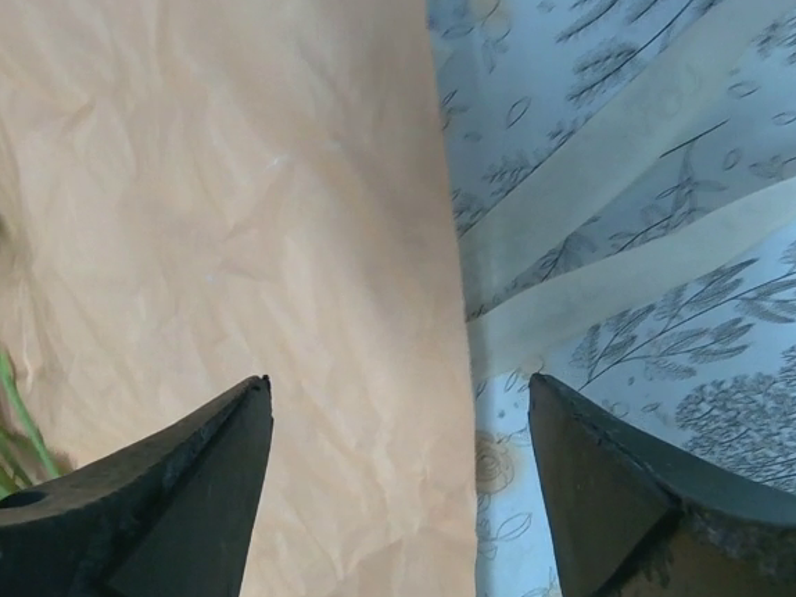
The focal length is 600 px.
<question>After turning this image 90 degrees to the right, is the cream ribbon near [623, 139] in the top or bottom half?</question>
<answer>Bottom</answer>
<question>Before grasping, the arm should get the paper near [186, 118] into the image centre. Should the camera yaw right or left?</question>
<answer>Left</answer>
